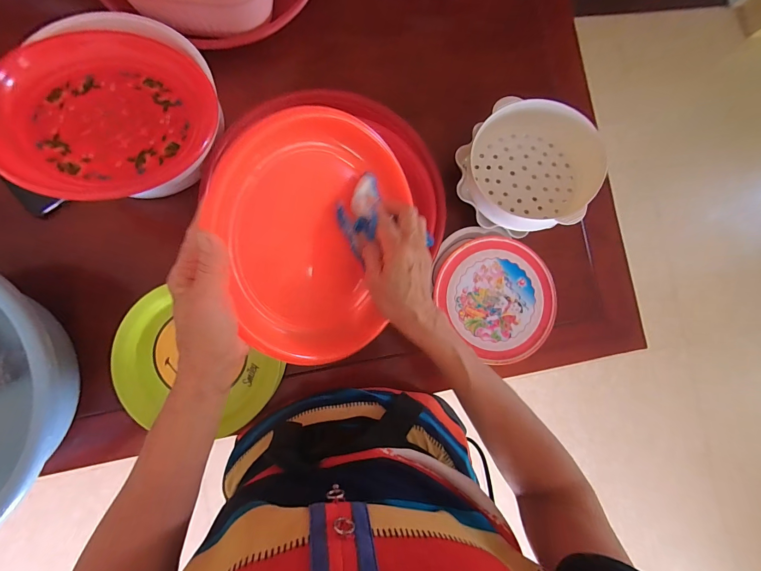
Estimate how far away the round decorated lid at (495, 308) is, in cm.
46.2
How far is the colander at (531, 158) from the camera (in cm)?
45.4
